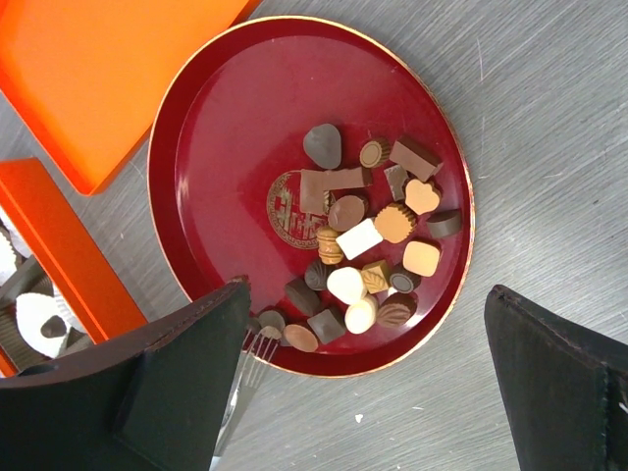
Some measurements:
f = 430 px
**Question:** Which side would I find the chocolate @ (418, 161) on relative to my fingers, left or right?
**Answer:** right

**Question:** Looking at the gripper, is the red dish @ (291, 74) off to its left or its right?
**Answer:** left

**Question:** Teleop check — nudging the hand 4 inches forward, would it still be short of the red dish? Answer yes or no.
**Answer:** yes

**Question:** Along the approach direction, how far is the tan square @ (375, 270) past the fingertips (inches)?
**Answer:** 4.8

